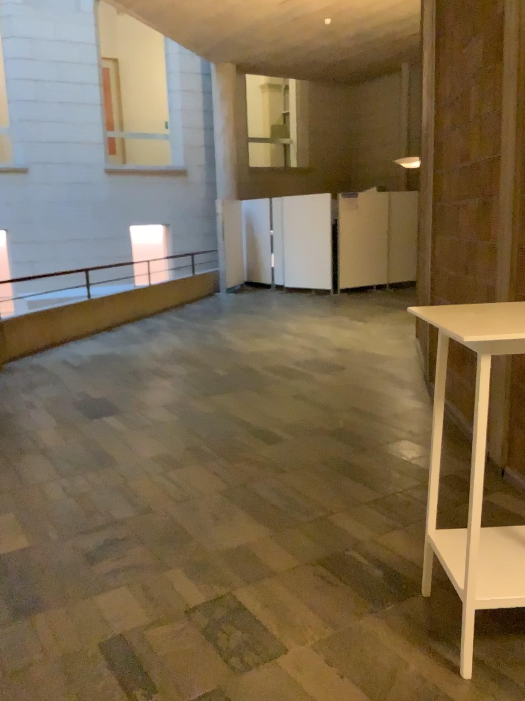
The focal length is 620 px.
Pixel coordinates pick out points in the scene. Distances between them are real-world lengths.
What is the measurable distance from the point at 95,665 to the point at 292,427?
256 cm

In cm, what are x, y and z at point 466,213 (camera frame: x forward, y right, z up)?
(436, 143, 96)

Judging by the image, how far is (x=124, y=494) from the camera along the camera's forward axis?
354cm

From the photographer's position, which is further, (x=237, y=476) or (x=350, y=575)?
(x=237, y=476)

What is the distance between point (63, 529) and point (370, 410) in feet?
8.40

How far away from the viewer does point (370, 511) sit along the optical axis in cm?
324

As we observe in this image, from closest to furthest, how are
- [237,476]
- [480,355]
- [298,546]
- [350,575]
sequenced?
[480,355] < [350,575] < [298,546] < [237,476]

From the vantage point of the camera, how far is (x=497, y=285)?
364cm

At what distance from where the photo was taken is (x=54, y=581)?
8.90 feet

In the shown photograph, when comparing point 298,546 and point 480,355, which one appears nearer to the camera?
point 480,355

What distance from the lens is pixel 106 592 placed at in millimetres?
2614

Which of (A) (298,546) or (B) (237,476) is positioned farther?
(B) (237,476)

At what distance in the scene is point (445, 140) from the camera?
15.1 ft

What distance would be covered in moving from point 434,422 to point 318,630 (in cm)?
89

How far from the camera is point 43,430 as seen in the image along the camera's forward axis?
467 cm

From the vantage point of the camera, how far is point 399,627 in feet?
7.64

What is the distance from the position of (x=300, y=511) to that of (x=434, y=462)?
3.49ft

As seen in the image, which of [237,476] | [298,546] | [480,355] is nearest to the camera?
[480,355]

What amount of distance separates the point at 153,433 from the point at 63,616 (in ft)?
6.95

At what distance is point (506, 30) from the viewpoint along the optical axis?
10.5 feet

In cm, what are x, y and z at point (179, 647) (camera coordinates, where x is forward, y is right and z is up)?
(227, -30, -108)

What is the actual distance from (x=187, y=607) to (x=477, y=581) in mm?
1122

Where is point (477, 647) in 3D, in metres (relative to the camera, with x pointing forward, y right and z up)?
(2.22, 0.76, -1.05)
